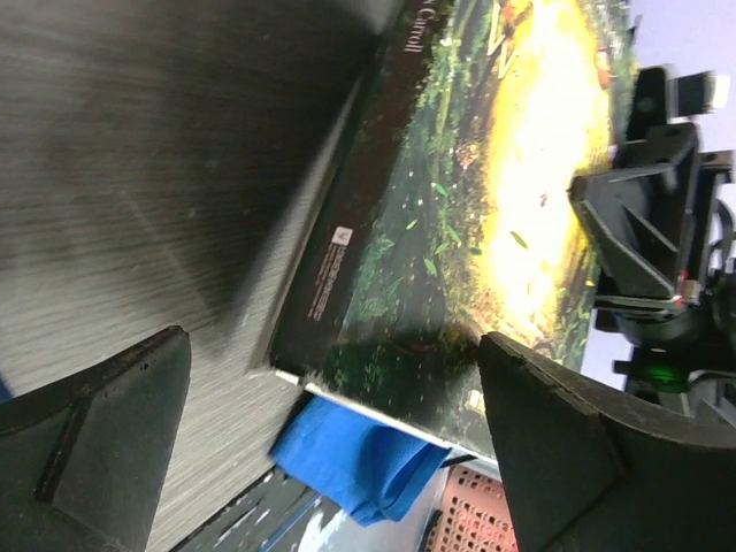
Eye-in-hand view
(1) What distance is there between the surface at (660, 309) and the book at pixel (451, 194)? Tell me briefly.
Solution: About 169mm apart.
(2) How far is the book at pixel (451, 194) from where the picture was taken? Tell me briefly.
Solution: About 136mm.
(3) How far back from the surface at (429, 263) is the surface at (660, 309) along the optical axis? Tell me briefly.
Solution: The surface at (660, 309) sits 120mm further back.
(4) By what amount is the surface at (288, 505) deeper than the surface at (691, 97)? Tell me briefly.
Solution: Approximately 62mm.
